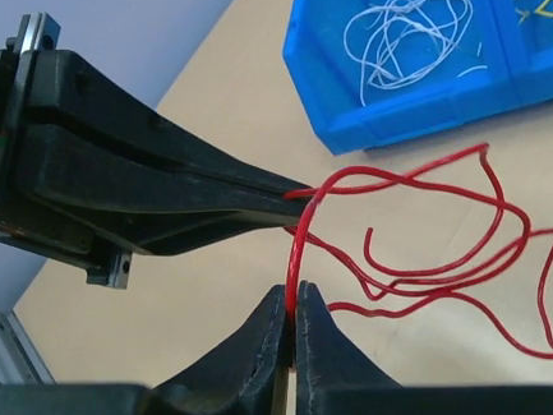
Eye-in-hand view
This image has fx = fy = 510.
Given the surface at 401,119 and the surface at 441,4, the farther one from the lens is the surface at 441,4.
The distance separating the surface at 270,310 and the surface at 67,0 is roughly 67.9 cm.
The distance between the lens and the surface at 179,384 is 7.5 cm.
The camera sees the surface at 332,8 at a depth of 44.9 cm.
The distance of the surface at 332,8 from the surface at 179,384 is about 43.0 cm.
